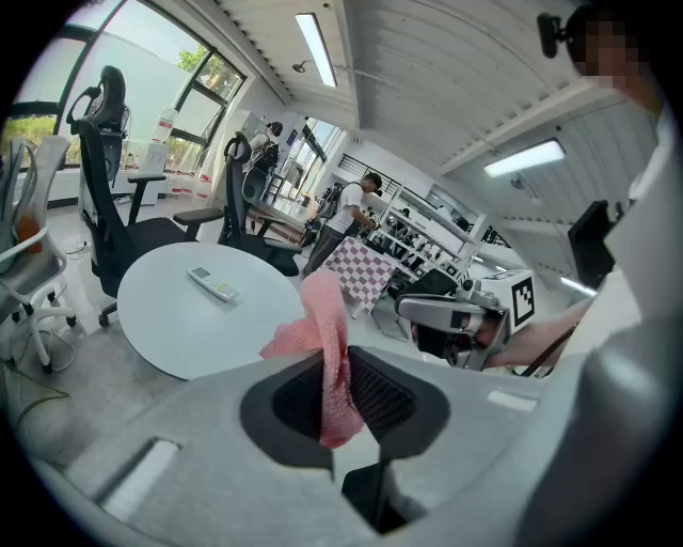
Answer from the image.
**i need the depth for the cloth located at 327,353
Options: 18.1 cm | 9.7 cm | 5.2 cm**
9.7 cm

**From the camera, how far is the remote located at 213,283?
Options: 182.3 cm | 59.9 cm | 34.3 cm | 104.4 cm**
34.3 cm

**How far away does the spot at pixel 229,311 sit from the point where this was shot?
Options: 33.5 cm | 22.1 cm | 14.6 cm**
33.5 cm

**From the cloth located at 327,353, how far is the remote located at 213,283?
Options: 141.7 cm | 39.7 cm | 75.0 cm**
39.7 cm

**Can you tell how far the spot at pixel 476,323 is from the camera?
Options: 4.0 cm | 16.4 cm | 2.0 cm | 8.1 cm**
16.4 cm

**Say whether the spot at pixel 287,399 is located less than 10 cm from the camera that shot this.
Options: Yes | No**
Yes

